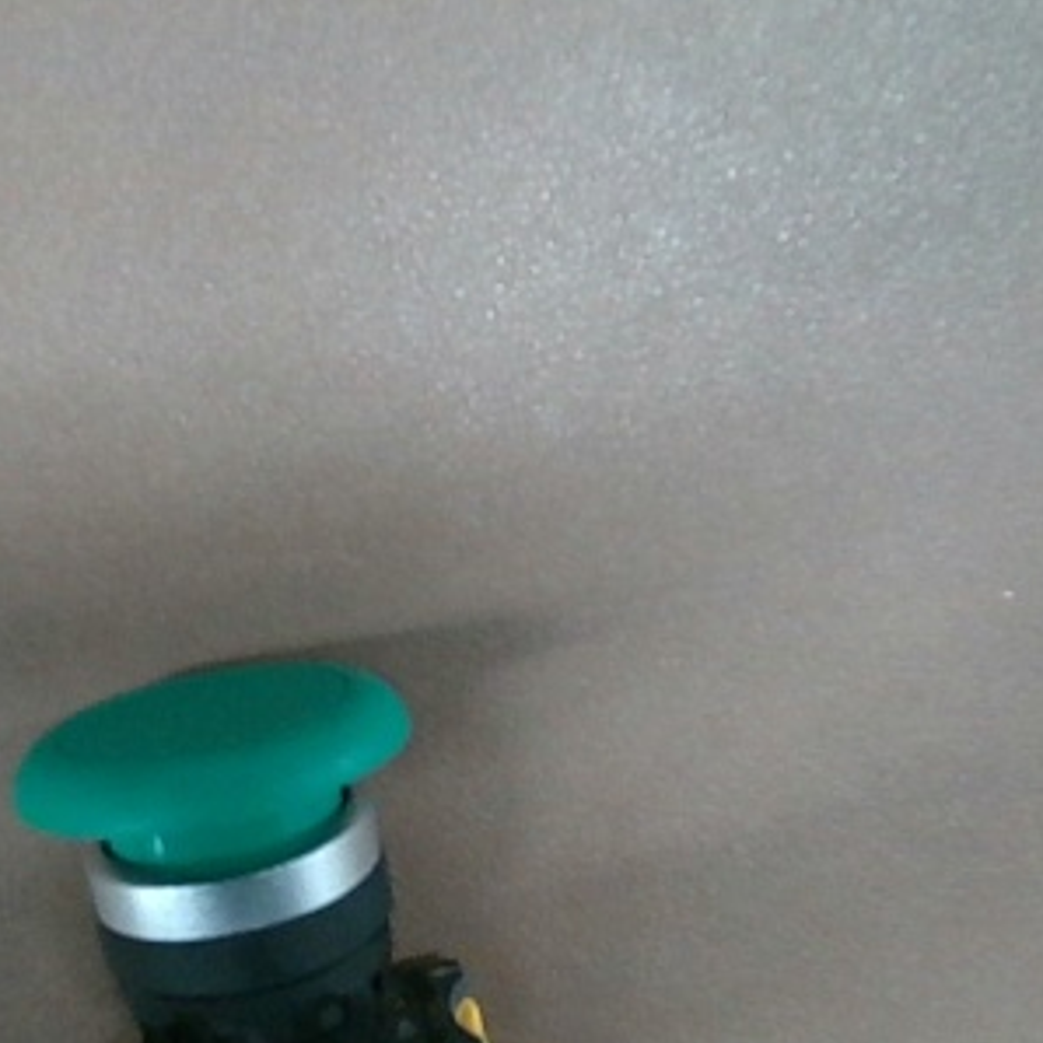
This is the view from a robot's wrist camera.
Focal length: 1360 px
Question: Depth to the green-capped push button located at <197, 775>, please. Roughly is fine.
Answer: 13 cm from the camera.

